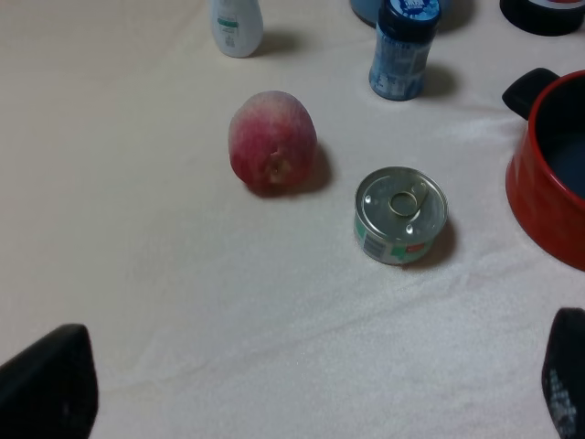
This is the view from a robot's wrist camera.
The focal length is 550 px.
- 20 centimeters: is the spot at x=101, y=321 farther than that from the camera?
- yes
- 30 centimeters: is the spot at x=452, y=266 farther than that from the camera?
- yes
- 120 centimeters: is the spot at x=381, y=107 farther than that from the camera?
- no
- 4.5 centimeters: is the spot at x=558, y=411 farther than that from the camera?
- yes
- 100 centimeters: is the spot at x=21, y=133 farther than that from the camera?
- no
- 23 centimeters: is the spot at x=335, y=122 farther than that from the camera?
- yes
